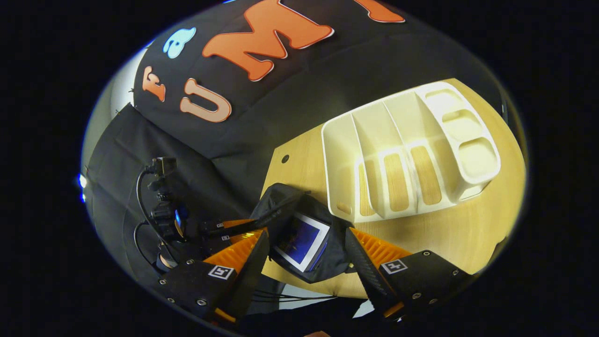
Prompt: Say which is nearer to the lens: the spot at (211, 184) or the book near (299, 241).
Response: The book near (299, 241).

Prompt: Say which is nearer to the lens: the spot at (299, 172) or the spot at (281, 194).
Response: The spot at (281, 194).

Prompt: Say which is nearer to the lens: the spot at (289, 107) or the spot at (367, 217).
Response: The spot at (367, 217).

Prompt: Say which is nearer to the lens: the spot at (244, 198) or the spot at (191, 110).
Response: The spot at (191, 110).

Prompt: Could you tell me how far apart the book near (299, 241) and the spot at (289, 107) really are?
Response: 0.576 m.

